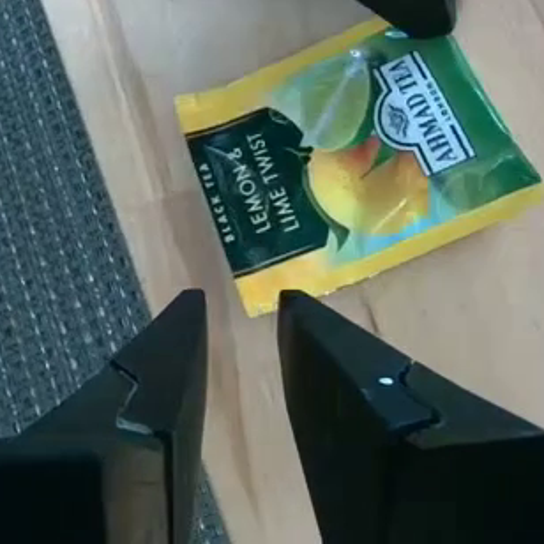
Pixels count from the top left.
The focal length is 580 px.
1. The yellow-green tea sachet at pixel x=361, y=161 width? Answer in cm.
7.5 cm.
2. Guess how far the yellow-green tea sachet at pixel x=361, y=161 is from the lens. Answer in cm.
14.8 cm.
